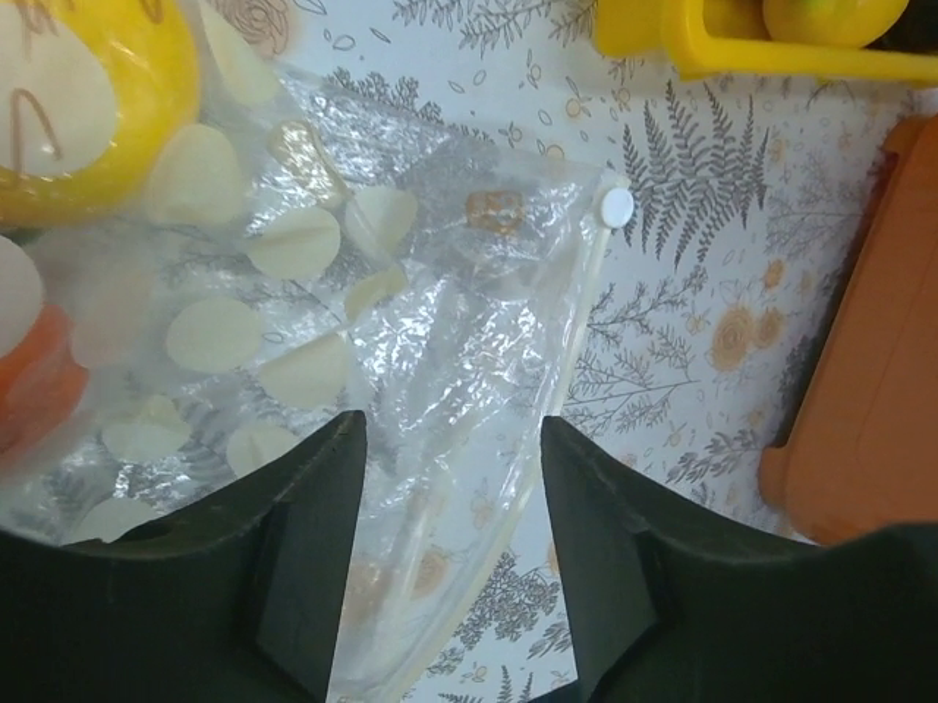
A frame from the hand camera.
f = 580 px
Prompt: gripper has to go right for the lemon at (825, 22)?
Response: yes

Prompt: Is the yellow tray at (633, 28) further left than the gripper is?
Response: no

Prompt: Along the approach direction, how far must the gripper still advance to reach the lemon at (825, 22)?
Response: around 22 cm

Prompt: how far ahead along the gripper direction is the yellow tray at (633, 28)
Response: around 18 cm

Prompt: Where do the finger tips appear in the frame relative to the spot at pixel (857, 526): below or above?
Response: above

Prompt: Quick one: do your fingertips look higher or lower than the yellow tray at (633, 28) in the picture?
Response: lower

